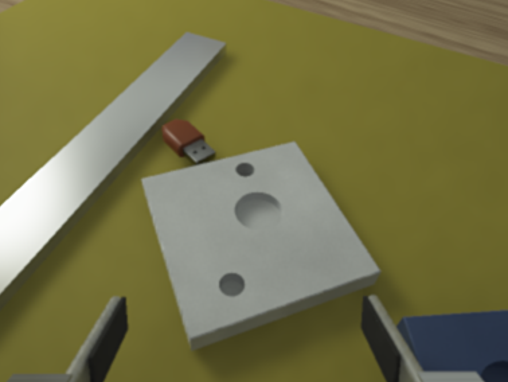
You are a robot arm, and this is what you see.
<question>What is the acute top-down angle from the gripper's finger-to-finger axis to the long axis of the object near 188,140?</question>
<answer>50 deg</answer>
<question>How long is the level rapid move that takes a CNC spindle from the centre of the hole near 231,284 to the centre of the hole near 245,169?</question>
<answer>60mm</answer>
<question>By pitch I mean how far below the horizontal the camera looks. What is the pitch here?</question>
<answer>50 deg</answer>
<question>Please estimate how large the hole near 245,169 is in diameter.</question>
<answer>9mm</answer>
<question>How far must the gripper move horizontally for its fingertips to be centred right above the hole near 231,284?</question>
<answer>18mm</answer>
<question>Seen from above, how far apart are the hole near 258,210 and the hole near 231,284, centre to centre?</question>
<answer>37mm</answer>
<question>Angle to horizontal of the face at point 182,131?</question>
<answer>1 deg</answer>
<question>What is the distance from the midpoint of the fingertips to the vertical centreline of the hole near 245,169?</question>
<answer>77mm</answer>
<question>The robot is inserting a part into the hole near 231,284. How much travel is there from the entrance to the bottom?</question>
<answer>6mm</answer>
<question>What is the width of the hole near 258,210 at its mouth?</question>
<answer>21mm</answer>
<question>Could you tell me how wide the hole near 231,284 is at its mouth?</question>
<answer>10mm</answer>
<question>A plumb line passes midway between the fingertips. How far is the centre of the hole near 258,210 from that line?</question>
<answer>53mm</answer>
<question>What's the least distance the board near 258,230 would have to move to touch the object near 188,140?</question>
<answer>5mm</answer>
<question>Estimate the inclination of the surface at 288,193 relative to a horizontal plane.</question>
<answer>0 deg</answer>
